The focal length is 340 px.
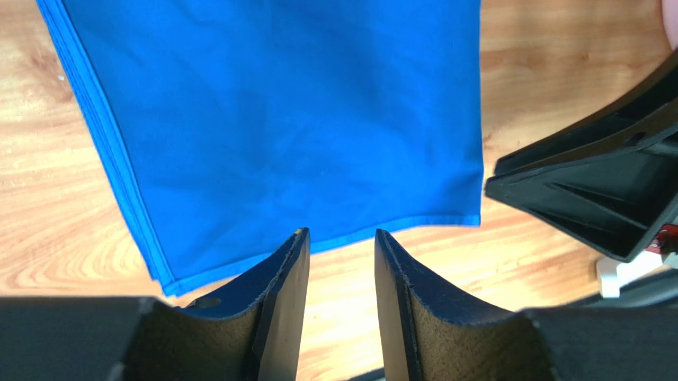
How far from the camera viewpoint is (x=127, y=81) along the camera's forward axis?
19.0 centimetres

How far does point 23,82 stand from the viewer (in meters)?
0.177

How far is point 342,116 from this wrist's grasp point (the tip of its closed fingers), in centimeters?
11.1

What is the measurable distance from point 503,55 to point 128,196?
0.909 ft

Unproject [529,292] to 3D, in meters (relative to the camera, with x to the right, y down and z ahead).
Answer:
(0.195, 0.104, 0.357)

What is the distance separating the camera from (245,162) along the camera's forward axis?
225 millimetres

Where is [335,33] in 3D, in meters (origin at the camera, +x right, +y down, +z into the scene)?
(-0.005, -0.101, 0.215)

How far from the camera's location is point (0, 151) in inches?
7.24

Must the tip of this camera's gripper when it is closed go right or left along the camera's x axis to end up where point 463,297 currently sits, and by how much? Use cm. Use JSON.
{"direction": "right", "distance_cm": 2.9}

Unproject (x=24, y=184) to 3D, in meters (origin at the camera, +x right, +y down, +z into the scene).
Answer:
(-0.180, -0.005, 0.192)

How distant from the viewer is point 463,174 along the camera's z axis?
28.0 cm

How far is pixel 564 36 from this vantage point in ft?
0.876

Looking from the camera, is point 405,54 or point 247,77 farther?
point 405,54

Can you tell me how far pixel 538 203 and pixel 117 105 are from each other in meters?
0.248

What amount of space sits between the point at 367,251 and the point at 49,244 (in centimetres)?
21.1

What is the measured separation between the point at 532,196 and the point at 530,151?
0.032m

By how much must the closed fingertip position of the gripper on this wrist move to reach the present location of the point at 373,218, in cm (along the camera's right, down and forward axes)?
(2.4, 0.0, 11.8)

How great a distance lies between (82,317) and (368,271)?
26.3 centimetres

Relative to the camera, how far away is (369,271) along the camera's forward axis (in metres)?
0.286

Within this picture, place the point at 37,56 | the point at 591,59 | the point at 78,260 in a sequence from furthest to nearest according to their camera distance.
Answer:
1. the point at 591,59
2. the point at 78,260
3. the point at 37,56

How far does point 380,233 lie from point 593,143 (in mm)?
123

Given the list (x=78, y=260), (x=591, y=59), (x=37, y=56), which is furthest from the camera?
(x=591, y=59)

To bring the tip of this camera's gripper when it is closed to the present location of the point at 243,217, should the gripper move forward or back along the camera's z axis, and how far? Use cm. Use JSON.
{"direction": "forward", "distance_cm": 8.7}

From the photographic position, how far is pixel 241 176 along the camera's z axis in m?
0.227

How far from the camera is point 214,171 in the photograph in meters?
0.221

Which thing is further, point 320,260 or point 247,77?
point 320,260
